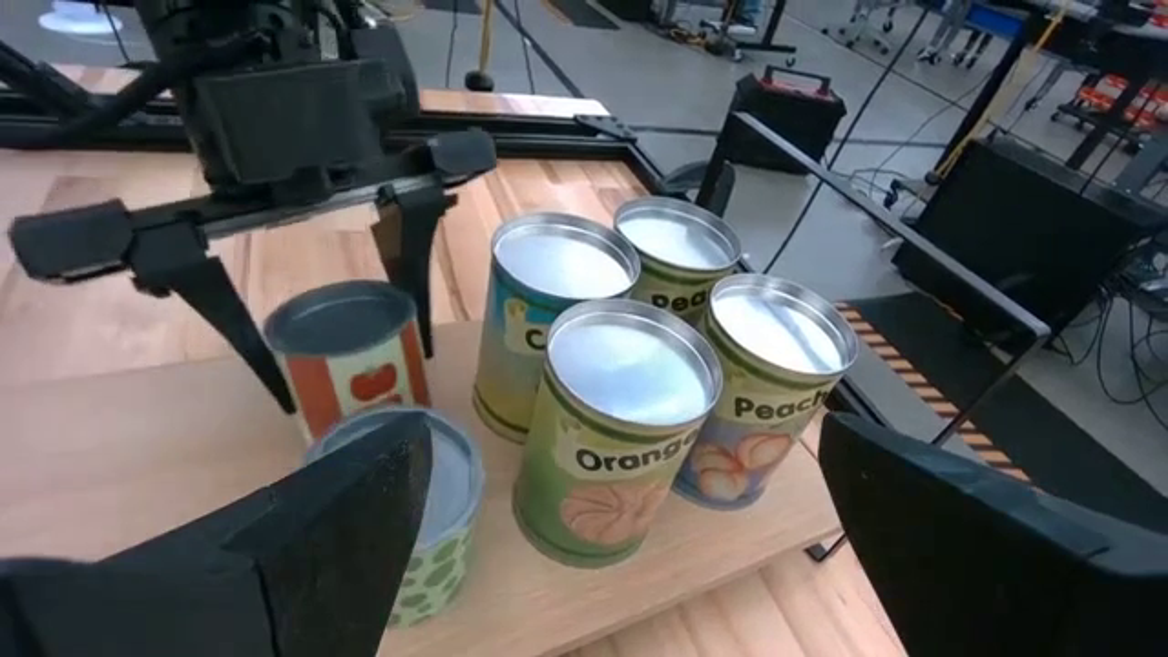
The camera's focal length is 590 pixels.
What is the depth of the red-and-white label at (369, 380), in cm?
24.1
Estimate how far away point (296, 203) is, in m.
0.25
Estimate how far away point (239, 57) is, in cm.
21.6
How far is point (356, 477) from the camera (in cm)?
7.7
